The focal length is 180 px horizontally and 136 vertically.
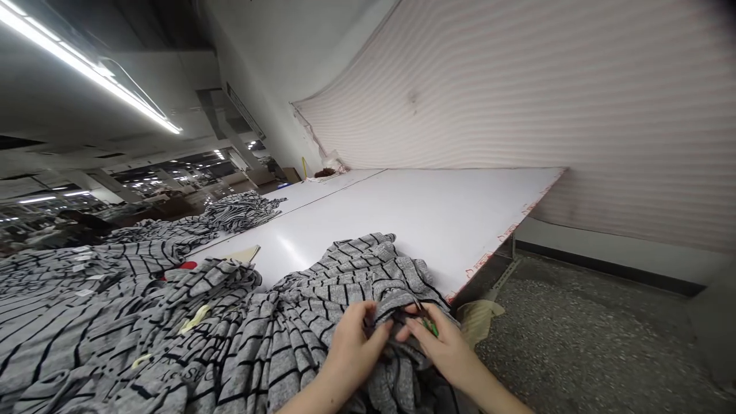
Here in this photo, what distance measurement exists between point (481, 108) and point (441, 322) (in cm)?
114.0

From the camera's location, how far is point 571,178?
0.917m

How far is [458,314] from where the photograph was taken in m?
0.948

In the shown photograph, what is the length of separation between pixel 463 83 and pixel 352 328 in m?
1.261

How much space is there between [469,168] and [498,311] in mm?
1107

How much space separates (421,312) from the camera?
283mm

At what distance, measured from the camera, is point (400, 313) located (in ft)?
1.095

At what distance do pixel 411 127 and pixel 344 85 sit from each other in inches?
29.43

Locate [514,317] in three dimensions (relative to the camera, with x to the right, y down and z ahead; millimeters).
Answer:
(810, 803, 982)

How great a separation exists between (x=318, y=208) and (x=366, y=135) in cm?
97.1

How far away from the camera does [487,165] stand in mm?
1093

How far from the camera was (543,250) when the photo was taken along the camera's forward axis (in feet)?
4.484

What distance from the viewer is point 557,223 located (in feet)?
3.553

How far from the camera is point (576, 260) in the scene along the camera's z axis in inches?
48.02

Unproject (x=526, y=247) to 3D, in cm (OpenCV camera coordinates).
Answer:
(124.8, 41.8, 139.7)

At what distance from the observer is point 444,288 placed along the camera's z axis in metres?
0.431

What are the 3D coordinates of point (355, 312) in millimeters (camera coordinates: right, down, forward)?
(-17, 217, 278)
